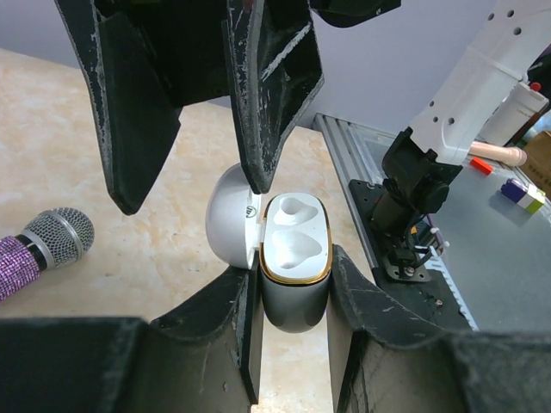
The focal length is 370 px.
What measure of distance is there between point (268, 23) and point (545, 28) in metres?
0.33

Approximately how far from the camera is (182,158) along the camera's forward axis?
516 mm

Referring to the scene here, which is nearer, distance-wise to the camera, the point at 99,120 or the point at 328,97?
the point at 99,120

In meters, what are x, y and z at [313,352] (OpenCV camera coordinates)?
(0.038, 0.144, 0.364)

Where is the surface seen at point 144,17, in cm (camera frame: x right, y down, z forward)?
(-5.4, -7.8, 15.4)

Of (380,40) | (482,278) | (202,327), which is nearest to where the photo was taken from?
(202,327)

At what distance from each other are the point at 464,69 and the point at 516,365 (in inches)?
17.08

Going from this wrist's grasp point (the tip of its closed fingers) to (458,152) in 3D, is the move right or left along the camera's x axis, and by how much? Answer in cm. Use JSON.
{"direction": "right", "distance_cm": 20.4}

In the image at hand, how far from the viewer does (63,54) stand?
2.055 ft

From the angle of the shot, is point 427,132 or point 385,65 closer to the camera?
point 427,132

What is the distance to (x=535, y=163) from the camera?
281.5 cm

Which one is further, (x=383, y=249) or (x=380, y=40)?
(x=380, y=40)

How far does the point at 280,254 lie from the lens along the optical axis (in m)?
0.11

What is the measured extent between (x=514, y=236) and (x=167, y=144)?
711 millimetres

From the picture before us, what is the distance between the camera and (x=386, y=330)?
7.3 cm

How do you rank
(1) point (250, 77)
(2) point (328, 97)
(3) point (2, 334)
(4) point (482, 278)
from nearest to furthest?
(3) point (2, 334) → (1) point (250, 77) → (4) point (482, 278) → (2) point (328, 97)

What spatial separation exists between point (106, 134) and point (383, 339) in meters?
0.10

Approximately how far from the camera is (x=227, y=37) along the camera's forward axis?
4.46 inches

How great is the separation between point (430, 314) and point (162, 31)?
428 millimetres

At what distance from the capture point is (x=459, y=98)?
394mm

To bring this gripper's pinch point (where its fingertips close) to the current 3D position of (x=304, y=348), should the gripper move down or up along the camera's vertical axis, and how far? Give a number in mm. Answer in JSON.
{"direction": "down", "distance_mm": 121}

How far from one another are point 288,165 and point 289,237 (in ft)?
1.59

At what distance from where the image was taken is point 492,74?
0.36 meters

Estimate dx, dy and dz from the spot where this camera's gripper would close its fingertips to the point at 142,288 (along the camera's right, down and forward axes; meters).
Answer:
(-0.132, 0.058, 0.206)

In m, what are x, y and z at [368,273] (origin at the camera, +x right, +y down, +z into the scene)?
(0.121, 0.086, 0.474)

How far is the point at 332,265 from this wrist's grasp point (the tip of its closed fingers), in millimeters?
28

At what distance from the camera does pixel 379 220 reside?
1.707 ft
